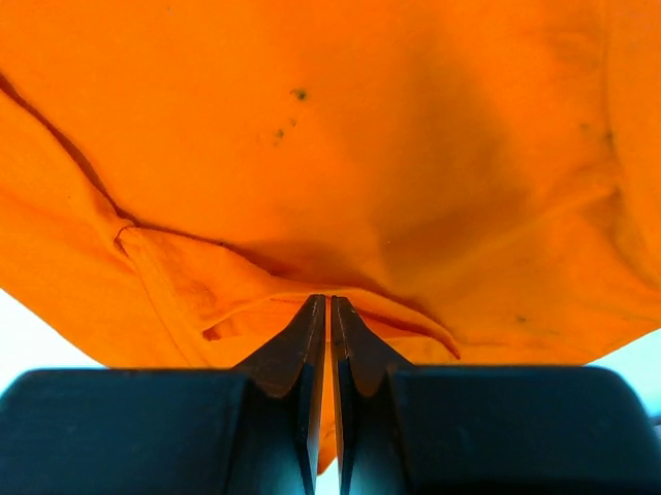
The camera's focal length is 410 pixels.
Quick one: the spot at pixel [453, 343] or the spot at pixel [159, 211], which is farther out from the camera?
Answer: the spot at pixel [453, 343]
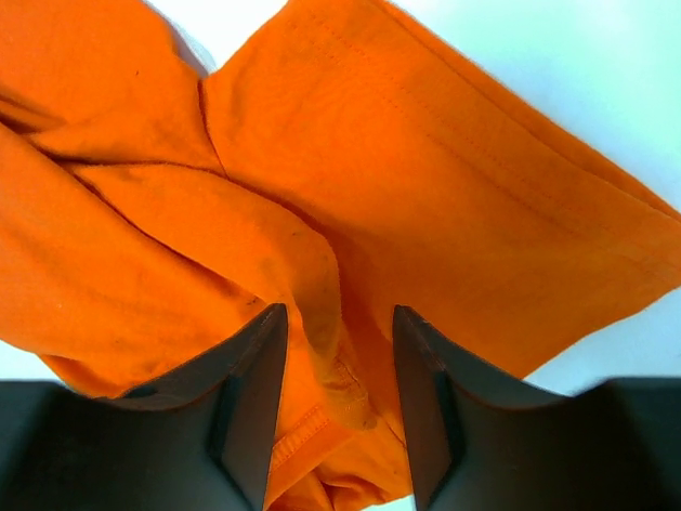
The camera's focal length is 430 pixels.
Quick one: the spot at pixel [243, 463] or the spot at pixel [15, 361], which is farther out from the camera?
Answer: the spot at pixel [15, 361]
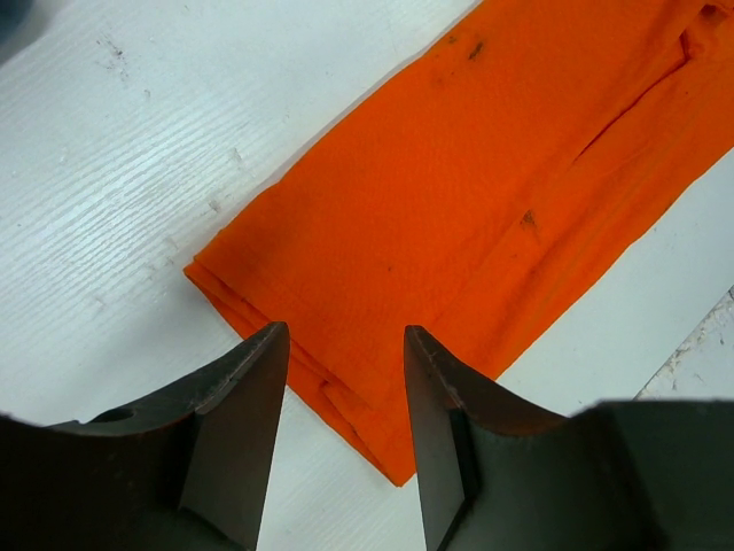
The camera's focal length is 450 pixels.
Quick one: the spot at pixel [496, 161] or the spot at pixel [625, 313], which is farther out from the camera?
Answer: the spot at pixel [625, 313]
